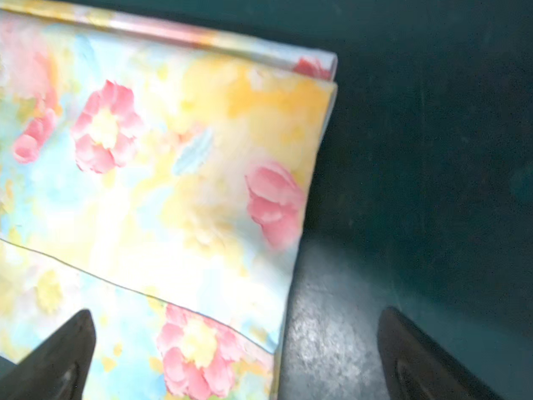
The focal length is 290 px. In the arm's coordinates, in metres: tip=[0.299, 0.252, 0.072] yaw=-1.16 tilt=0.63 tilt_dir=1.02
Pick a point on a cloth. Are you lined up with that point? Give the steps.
Cloth: at (108, 143)
Where the gripper would land if lowered vertically: (265, 280)
Gap right in the picture ~ -0.089 m
Gap up in the picture ~ 0.065 m
Picture right, in the arm's axes = (cos(yaw), sin(yaw)) = (cos(-1.16), sin(-1.16)) = (0.399, -0.917)
Picture up, in the arm's axes = (-sin(yaw), cos(yaw)) = (0.917, 0.399)
Move = gap right * picture right + gap up * picture up = -0.089 * (0.399, -0.917) + 0.065 * (0.917, 0.399) = (0.024, 0.108) m
New position = tip + move = (0.299, 0.252) + (0.024, 0.108) = (0.323, 0.360) m
Distance to move = sqrt(0.024**2 + 0.108**2) = 0.111 m
Lined up (within 0.02 m)? 0.111 >= 0.02, so no
